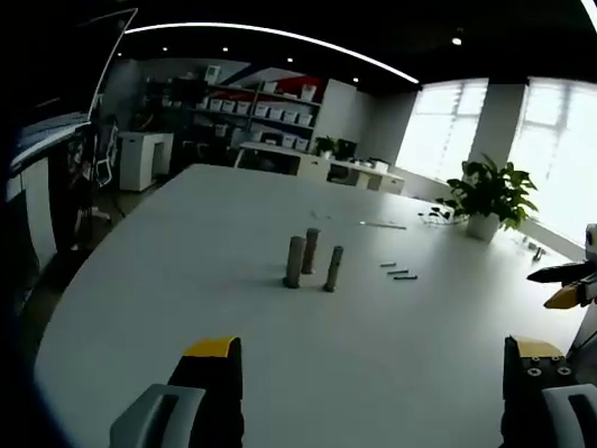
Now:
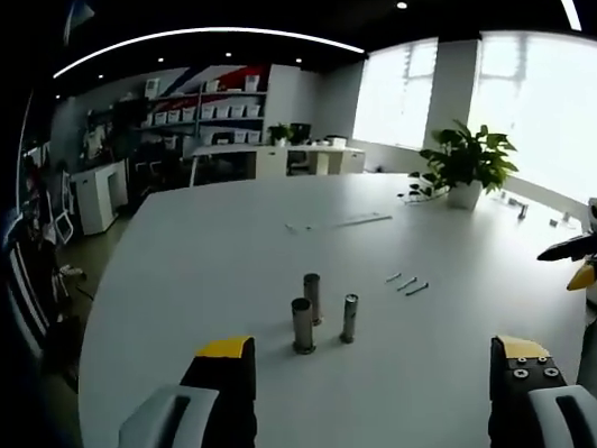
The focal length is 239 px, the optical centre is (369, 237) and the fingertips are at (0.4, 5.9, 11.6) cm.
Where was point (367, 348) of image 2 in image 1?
[347, 302]
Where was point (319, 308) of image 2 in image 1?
[312, 261]
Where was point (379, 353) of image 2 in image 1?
[358, 310]
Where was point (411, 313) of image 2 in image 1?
[395, 293]
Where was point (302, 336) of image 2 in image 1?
[291, 272]
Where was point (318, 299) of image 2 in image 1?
[313, 253]
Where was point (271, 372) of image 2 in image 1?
[256, 295]
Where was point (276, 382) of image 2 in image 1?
[260, 303]
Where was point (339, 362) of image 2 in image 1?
[318, 302]
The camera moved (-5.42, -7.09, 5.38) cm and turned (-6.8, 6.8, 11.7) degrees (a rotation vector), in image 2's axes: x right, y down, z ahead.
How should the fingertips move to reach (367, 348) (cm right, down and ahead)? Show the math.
Match in image 1: (347, 302)
Lens distortion: too large to triangulate
Depth by eye ≈ 25.2 cm
Right of the camera ≈ -0.3 cm
Down from the camera ≈ 12.7 cm
From the fingertips = (right, down, depth) - fingertips = (-0.3, 12.7, 25.2) - (0.4, 5.9, 11.6) = (-0.7, 6.8, 13.6) cm
Would the fingertips close on that exact spot? no
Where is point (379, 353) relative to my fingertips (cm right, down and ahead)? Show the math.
Match in image 1: (358, 310)
Lens distortion: too large to triangulate
Depth by eye ≈ 24.8 cm
Right of the camera ≈ 1.1 cm
Down from the camera ≈ 13.1 cm
From the fingertips = (right, down, depth) - fingertips = (1.1, 13.1, 24.8) - (0.4, 5.9, 11.6) = (0.7, 7.2, 13.2) cm
Would the fingertips close on that exact spot? no
